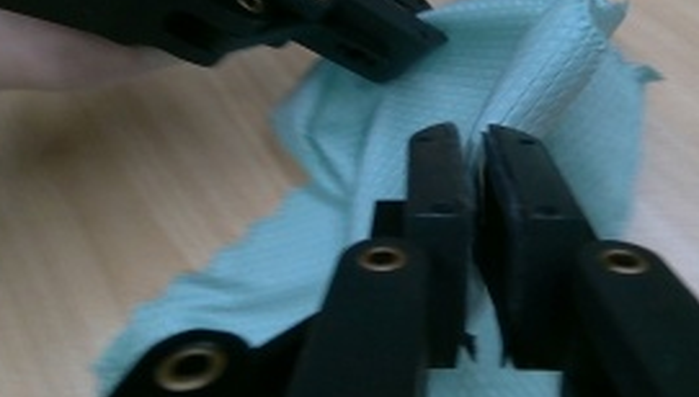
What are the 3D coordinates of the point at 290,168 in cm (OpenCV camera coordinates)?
(-1.9, -1.0, 18.8)

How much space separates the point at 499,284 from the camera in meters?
0.085

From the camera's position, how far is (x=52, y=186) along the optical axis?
8.10 inches

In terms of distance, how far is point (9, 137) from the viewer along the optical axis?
0.718ft

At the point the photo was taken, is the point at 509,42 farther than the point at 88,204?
No

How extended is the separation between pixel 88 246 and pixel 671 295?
0.583ft

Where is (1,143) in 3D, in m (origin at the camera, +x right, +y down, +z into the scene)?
(-0.124, -0.021, 0.219)

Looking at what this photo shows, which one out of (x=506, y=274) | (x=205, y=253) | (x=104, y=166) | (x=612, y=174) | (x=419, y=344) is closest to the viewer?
(x=419, y=344)

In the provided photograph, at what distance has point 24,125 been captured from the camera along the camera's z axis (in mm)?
220

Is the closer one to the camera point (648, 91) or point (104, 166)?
point (648, 91)

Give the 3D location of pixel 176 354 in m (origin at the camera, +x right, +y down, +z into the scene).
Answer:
(-0.018, 0.017, 0.065)

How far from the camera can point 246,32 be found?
4.80 inches

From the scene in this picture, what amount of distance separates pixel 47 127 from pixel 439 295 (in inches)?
7.38

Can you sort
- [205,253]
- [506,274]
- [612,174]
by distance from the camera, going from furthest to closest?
1. [205,253]
2. [612,174]
3. [506,274]

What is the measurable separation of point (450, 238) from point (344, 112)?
11.1 centimetres

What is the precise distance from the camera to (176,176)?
19.6 centimetres

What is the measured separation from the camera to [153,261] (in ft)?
0.609

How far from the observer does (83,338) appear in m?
0.181

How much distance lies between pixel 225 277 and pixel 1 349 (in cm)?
6.9

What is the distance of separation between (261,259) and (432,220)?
107mm

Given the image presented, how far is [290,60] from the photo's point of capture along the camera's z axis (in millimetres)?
206

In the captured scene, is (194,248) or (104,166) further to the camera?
(104,166)

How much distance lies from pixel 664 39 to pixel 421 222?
0.485 feet
